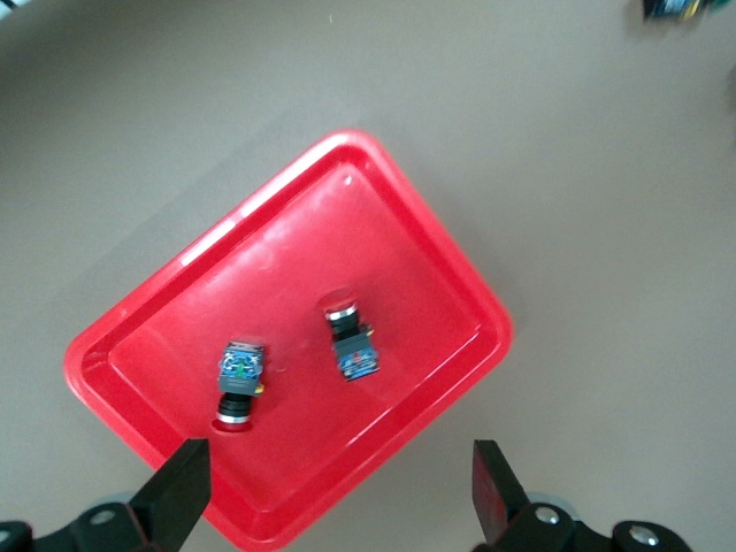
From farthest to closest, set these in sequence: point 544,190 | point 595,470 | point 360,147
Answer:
1. point 595,470
2. point 544,190
3. point 360,147

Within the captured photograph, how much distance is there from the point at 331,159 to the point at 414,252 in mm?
117

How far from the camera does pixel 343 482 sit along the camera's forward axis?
41.5 centimetres

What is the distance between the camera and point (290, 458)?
1.417 ft

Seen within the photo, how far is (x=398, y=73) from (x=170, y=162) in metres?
0.221

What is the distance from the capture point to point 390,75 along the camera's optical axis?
16.19 inches

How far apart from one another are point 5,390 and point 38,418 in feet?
0.118

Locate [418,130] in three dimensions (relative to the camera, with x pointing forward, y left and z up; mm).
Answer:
(420, -44, 142)

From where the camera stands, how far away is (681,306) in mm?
485

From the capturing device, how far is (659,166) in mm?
465

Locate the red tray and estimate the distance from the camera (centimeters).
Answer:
(380, 230), 42.4 centimeters

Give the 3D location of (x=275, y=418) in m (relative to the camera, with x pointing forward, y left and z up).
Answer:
(0.425, 0.092, -0.131)

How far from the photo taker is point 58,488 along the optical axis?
400mm

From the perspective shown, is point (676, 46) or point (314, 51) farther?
point (676, 46)

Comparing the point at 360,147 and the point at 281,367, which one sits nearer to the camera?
the point at 360,147

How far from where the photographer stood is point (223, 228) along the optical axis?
0.374 m

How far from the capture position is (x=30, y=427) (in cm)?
39.1

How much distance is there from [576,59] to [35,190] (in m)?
0.513
